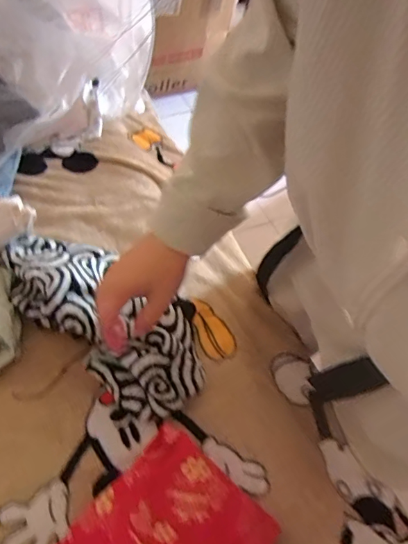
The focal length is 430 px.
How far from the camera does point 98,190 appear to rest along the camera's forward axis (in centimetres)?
65.4

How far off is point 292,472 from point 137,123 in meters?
0.579

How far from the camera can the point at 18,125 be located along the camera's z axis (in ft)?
1.915

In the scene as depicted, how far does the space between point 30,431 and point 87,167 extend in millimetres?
394

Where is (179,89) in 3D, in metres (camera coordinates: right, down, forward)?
(-0.097, -0.738, 1.625)

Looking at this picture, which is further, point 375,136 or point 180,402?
point 180,402

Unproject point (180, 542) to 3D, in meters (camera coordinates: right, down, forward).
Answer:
(-0.026, 0.237, 0.442)

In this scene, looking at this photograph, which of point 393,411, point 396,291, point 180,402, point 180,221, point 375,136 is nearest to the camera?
point 375,136

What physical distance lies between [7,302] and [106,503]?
239 millimetres

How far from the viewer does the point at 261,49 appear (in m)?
0.297

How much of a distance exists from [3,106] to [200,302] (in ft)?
1.317

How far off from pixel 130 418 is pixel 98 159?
15.80 inches

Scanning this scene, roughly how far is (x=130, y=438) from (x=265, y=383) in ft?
0.579

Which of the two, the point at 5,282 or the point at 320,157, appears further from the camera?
the point at 5,282

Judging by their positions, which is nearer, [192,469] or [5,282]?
[192,469]

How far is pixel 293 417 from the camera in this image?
571 mm

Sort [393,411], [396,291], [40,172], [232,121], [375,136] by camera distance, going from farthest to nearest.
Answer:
1. [40,172]
2. [393,411]
3. [232,121]
4. [396,291]
5. [375,136]

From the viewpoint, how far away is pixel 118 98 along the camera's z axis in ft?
2.312

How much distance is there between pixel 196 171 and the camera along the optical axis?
0.358 m

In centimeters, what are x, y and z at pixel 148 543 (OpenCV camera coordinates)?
(-5.4, 23.6, 43.3)

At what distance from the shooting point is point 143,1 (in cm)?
67.3

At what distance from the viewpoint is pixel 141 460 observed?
18.41 inches

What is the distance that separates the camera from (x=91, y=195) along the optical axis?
2.131 ft
